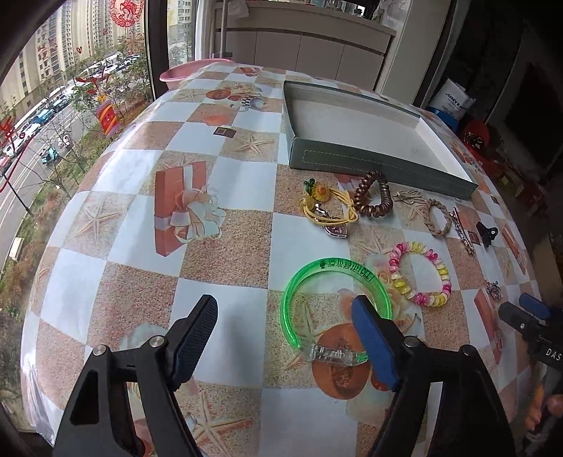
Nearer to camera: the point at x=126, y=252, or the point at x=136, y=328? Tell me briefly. The point at x=136, y=328 is closest.
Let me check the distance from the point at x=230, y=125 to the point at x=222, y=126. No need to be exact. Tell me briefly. roughly 1 cm
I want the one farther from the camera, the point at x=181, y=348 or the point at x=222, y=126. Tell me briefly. The point at x=222, y=126 is farther.
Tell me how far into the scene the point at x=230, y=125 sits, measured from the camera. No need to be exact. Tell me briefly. Roughly 24 cm.
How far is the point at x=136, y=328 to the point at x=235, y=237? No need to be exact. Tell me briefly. It comes to 10 cm.
